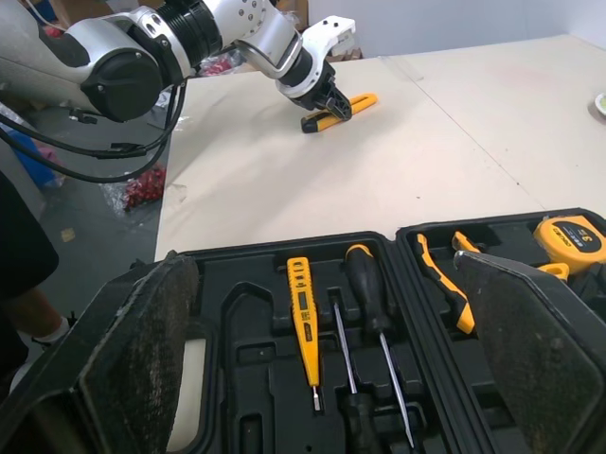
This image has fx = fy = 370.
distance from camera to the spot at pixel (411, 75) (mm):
626
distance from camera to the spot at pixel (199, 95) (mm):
614
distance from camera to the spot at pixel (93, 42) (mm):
295
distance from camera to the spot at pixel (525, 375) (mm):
71
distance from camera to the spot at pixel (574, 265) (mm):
285
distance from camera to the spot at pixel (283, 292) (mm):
292
